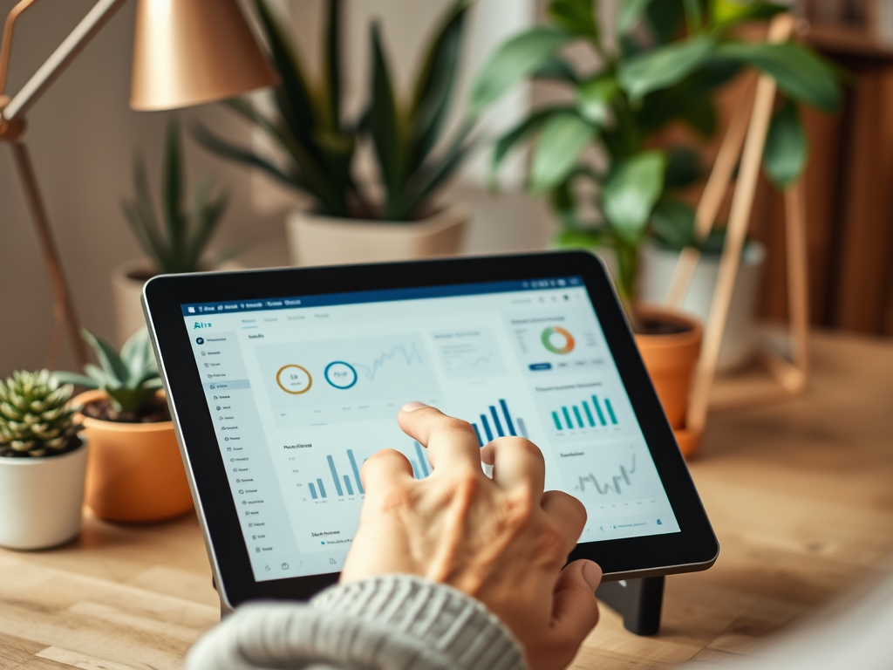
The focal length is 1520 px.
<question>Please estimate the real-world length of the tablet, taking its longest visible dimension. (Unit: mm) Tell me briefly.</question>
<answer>That's around 259 millimetres.</answer>
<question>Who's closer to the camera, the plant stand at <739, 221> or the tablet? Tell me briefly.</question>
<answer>Going with the tablet.</answer>
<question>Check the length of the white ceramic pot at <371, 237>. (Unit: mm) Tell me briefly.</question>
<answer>151 millimetres end to end.</answer>
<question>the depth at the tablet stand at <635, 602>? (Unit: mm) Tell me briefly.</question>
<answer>Close to 814 millimetres.</answer>
